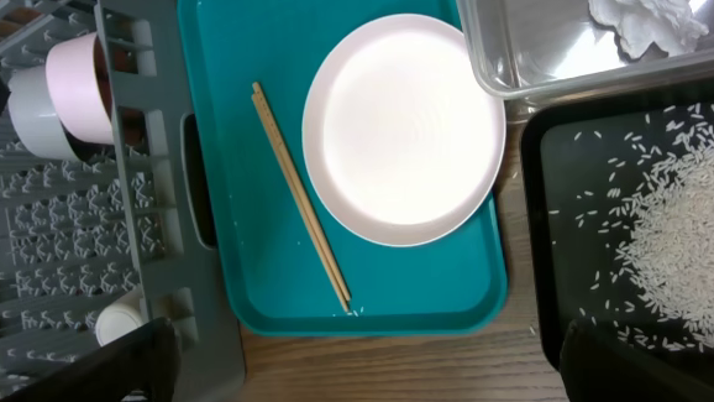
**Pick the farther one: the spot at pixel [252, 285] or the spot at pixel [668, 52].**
spot at pixel [252, 285]

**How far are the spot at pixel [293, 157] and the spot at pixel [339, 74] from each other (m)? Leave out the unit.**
0.096

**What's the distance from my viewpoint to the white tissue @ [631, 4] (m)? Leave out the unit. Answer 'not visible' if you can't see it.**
0.228

